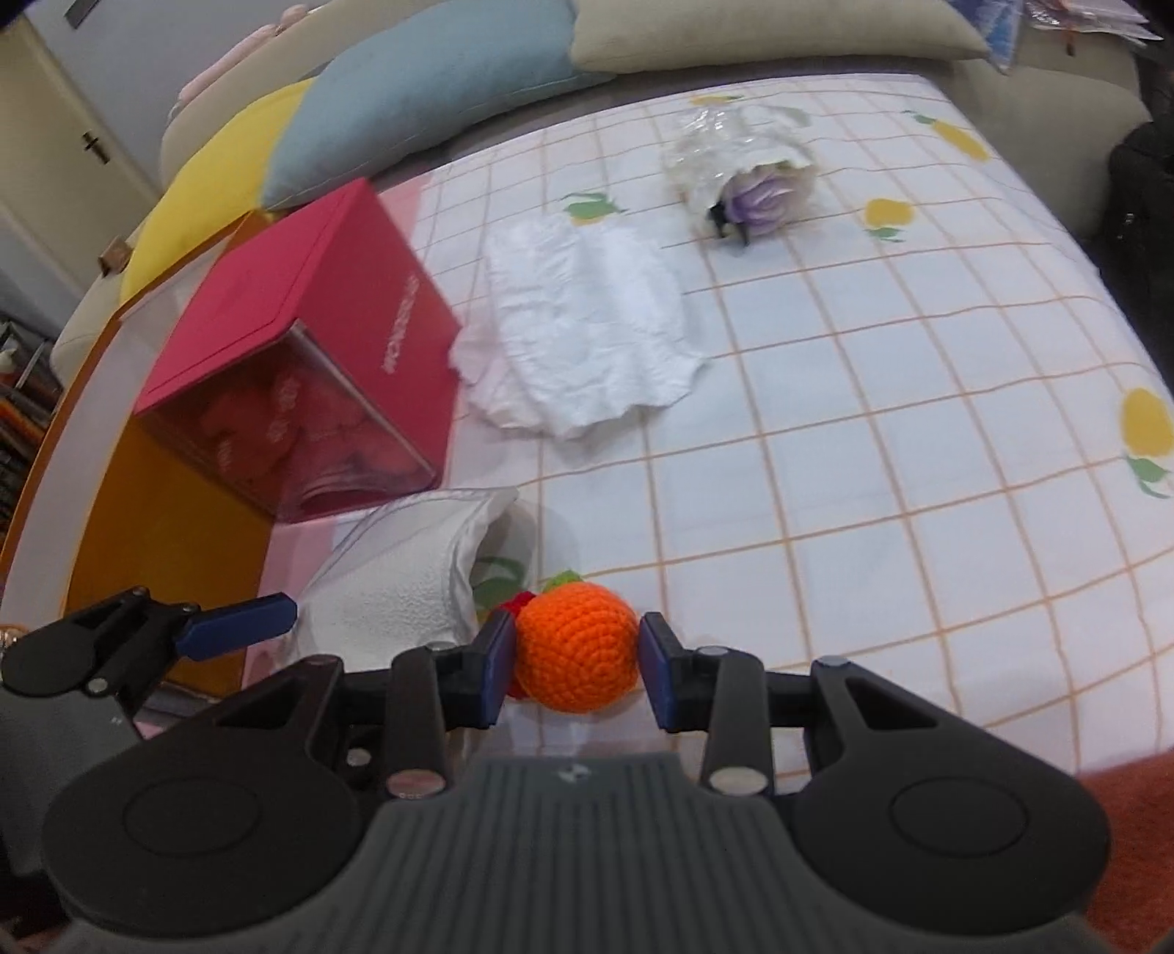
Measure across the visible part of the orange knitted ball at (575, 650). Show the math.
True span ≈ 3.6 cm
Endpoints: (575, 713), (577, 582)
Span in the image = √((577 − 575)² + (713 − 582)²) = 131 px
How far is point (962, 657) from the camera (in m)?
0.151
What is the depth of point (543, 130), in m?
0.445
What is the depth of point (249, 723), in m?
0.066
